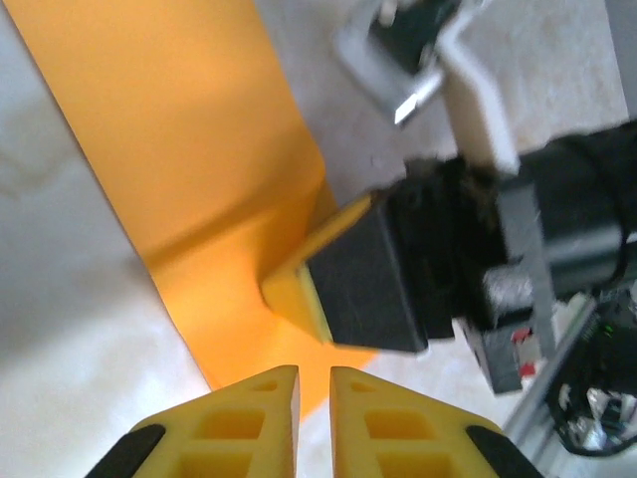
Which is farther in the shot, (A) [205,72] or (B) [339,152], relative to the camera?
(B) [339,152]

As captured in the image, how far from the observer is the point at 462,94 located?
0.417 feet

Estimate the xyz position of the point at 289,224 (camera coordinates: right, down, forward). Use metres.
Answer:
(-0.011, -0.009, 0.187)

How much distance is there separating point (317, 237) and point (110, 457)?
0.127 m

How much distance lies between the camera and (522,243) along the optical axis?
107 millimetres

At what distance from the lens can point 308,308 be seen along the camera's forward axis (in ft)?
0.486

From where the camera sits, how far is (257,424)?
7.1 cm

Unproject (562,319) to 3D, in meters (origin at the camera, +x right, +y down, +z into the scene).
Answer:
(0.228, 0.070, 0.352)

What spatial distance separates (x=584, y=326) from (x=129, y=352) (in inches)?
15.87

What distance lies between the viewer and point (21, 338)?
12.6cm

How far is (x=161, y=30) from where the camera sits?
15.7 centimetres

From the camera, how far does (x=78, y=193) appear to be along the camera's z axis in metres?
0.137

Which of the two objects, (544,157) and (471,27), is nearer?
(544,157)

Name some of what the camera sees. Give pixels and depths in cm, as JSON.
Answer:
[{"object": "paper", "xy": [179, 129], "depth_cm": 15.9}]

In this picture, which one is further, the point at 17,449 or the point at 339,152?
the point at 339,152

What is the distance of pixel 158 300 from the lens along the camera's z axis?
15.1 cm

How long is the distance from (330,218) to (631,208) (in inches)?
4.64

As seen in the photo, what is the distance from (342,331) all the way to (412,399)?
75mm
